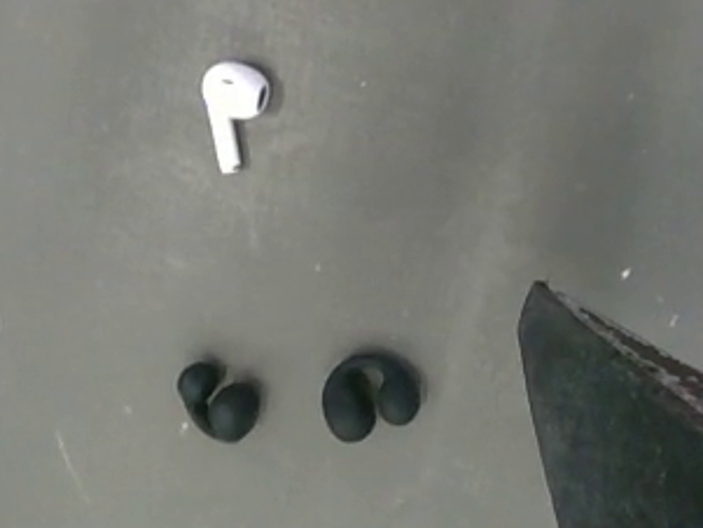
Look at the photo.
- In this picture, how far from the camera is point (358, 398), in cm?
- about 25.8 cm
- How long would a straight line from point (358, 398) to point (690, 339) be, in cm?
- about 8.7 cm
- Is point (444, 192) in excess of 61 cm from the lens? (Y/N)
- N
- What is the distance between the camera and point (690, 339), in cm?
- about 23.2 cm
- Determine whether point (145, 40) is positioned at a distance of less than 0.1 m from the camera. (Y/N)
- N
